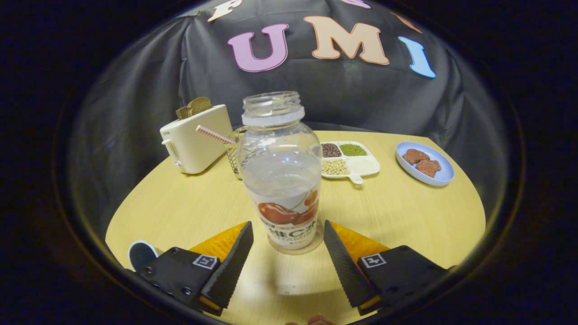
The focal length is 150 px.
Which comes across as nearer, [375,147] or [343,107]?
[375,147]

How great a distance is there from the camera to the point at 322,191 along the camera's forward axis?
0.859ft

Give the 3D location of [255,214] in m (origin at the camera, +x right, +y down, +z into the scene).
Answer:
(-0.063, 0.091, 0.236)

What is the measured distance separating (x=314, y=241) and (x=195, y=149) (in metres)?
0.358

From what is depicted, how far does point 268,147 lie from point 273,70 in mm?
631

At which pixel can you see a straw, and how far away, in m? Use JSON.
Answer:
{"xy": [215, 134], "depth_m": 0.234}

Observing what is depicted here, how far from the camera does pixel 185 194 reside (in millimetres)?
285

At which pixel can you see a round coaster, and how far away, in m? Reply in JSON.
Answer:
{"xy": [295, 249], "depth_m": 0.160}

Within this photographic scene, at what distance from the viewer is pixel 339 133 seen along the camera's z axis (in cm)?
49.6

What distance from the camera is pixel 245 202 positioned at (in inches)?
10.39

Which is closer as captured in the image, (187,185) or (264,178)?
(264,178)

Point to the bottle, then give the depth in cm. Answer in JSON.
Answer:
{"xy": [282, 180], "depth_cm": 9.0}

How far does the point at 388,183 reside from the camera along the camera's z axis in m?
0.261

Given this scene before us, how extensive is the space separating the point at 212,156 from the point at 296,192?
1.229 ft

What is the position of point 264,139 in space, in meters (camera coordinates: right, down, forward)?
(-0.017, -0.020, 0.086)

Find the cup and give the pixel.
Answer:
(142, 255)

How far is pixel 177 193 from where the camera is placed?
0.287 meters

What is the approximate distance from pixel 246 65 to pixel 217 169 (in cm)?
55.8

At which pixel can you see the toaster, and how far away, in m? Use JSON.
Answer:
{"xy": [197, 137], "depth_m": 0.317}

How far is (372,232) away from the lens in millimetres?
174

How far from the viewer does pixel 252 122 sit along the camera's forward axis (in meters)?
0.083

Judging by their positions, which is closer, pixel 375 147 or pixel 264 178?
pixel 264 178
